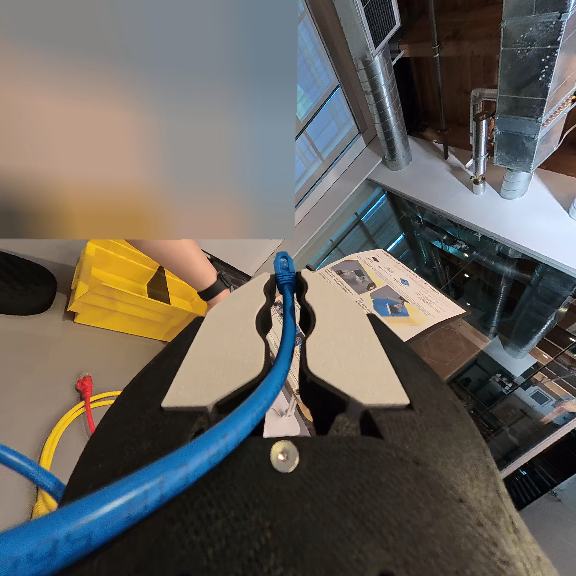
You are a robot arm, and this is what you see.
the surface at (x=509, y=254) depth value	3.001 meters.
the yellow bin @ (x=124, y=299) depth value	0.416 meters.
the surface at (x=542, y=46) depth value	1.340 meters.
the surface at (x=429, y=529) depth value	0.041 meters.
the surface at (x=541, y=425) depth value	3.214 meters.
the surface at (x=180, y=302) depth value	0.684 meters.
